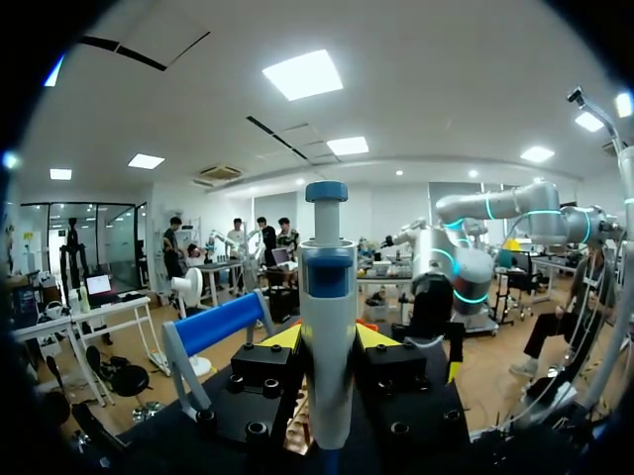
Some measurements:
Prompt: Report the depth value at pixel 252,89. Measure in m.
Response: 1.53

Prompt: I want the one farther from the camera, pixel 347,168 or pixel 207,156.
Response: pixel 347,168

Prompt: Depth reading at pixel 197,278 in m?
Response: 1.48

